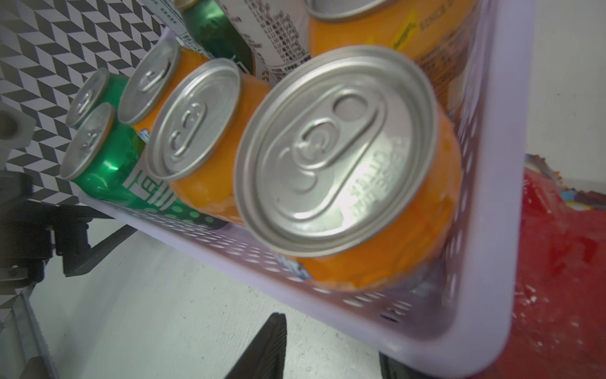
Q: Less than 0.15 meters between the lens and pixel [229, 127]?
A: Yes
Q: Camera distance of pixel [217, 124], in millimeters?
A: 95 millimeters
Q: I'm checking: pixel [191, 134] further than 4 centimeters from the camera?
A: Yes
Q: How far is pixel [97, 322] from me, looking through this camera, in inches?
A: 10.5 inches
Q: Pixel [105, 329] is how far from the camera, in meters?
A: 0.257 meters
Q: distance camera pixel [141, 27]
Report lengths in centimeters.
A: 50.0 centimeters
